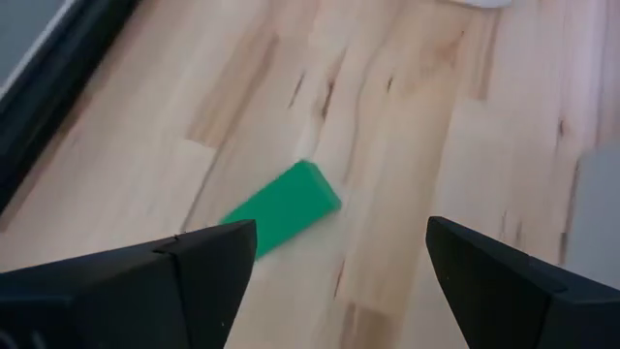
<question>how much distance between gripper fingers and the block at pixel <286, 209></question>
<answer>approximately 0.065 m</answer>
